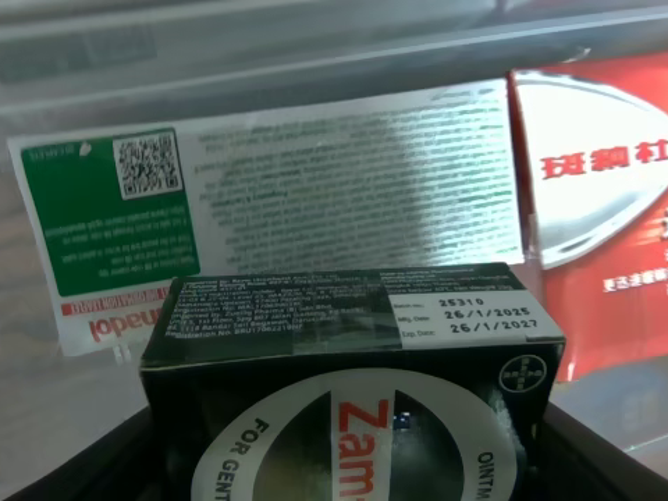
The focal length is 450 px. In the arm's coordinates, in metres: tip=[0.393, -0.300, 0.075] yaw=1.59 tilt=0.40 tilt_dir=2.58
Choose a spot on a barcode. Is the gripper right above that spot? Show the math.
Barcode: pixel (148, 169)
Where the gripper would land: (333, 411)
Error right in the picture ≈ -0.038 m
Error up in the picture ≈ 0.051 m
Picture right, in the arm's axes = (cos(yaw), sin(yaw)) = (cos(1.59), sin(1.59)) = (-0.019, 1.000)
Picture up, in the arm's axes = (-sin(yaw), cos(yaw)) = (-1.000, -0.019)
Move = error right × picture right + error up × picture up = -0.038 × (-0.019, 1.000) + 0.051 × (-1.000, -0.019) = (-0.050, -0.039) m
New position = tip + move = (0.393, -0.300) + (-0.050, -0.039) = (0.343, -0.339) m
Distance to move = √((-0.050)² + (-0.039)²) = 0.063 m
Lined up (within 0.02 m)? 0.063 ≥ 0.02, so no
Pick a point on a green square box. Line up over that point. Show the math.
Green square box: pixel (105, 181)
Where the gripper would land: (333, 411)
Error right in the picture ≈ -0.047 m
Error up in the picture ≈ 0.048 m
Picture right, in the arm's axes = (cos(yaw), sin(yaw)) = (cos(1.59), sin(1.59)) = (-0.019, 1.000)
Picture up, in the arm's axes = (-sin(yaw), cos(yaw)) = (-1.000, -0.019)
Move = error right × picture right + error up × picture up = -0.047 × (-0.019, 1.000) + 0.048 × (-1.000, -0.019) = (-0.047, -0.048) m
New position = tip + move = (0.393, -0.300) + (-0.047, -0.048) = (0.346, -0.348) m
Distance to move = √((-0.047)² + (-0.048)²) = 0.067 m
Already lined up (within 0.02 m)? 0.067 ≥ 0.02, so no
